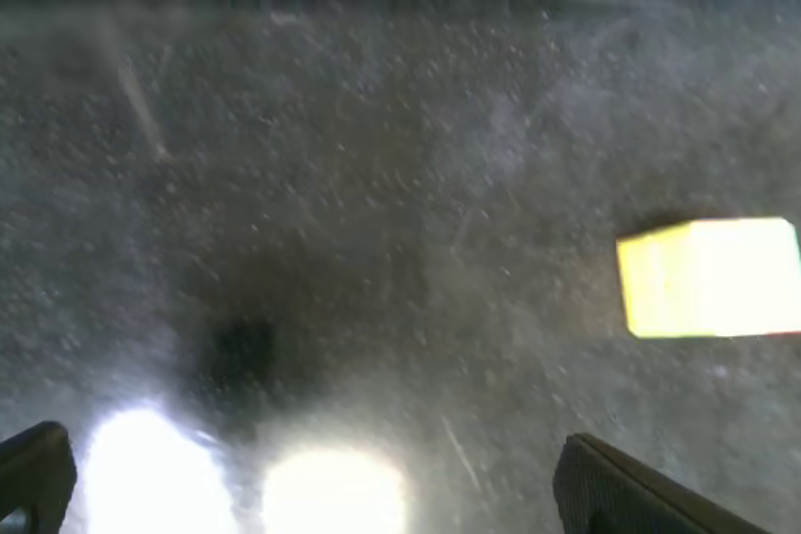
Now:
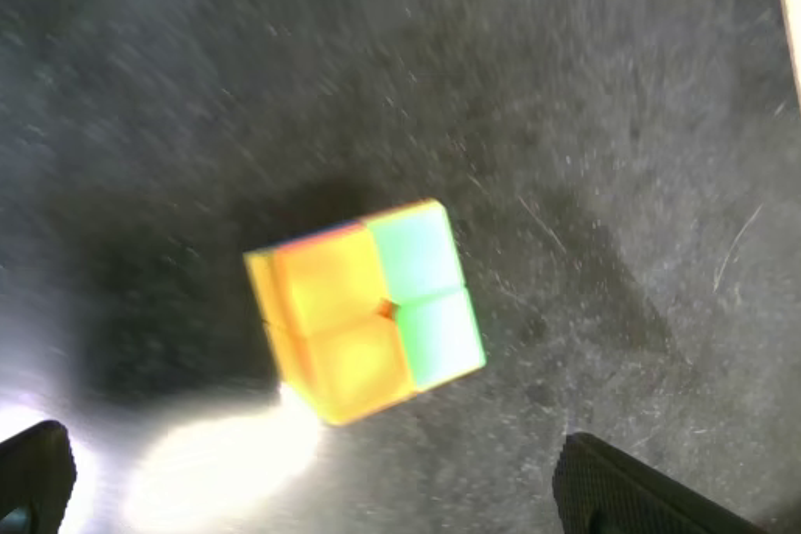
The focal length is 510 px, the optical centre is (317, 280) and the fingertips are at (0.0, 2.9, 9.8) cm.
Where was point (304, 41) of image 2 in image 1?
[666, 126]
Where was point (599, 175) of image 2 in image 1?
out of view
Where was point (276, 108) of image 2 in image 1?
[645, 161]
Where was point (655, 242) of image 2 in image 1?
out of view
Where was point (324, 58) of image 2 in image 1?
[678, 138]
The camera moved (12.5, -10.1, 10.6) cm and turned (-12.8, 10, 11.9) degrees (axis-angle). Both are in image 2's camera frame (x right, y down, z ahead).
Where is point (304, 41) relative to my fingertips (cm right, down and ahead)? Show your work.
Same point in image 1: (666, 126)
Lens distortion: small
Corrected for the turn = (666, 126) rotated by (12.8, -10, -11.9) degrees = (528, -50)
Shift in x = 528 - 304 = 224 px
Pixels from centre = 528 - 317 = 211 px
Depth = (focal length * move right - pixels from centre * move ahead) / shift = (510 * 12.5 - 211 * 10.6) / 224 = (6375 - 2236.6) / 224 = 4138.4 / 224 = 18.5 cm
Right of the camera = (x - centre x) * depth / focal length = (304 - 317) * 18.5 / 510 = -0.5 cm
Down from the camera = (y - centre y) * depth / focal length = (41 - 280) * 18.5 / 510 = -8.7 cm
From the fingertips = (right, down, depth) - fingertips = (-0.5, -8.7, 18.5) - (0.0, 2.9, 9.8) = (-0.5, -11.6, 8.7) cm
Would the fingertips close on that exact spot? no
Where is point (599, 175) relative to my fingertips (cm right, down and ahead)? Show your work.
Same point in image 1: out of view, so can't triangulate
Depth ~ 22.1 cm
Right of the camera = (x - centre x) * depth / focal length = (599 - 317) * 22.1 / 510 = 12.2 cm
Down from the camera = (y - centre y) * depth / focal length = (175 - 280) * 22.1 / 510 = -4.5 cm
From the fingertips = (right, down, depth) - fingertips = (12.2, -4.5, 22.1) - (0.0, 2.9, 9.8) = (12.2, -7.4, 12.3) cm
Would the fingertips close on that exact spot? no
